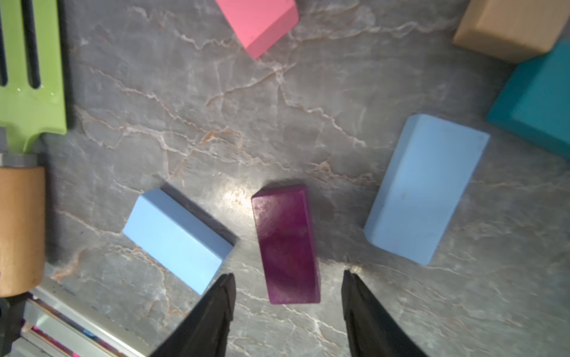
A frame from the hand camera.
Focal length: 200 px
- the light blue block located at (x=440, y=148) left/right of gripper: Right.
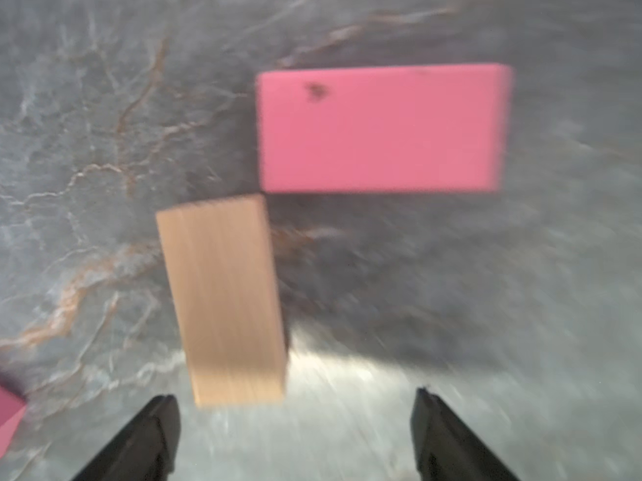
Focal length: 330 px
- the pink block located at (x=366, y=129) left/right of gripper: Right.
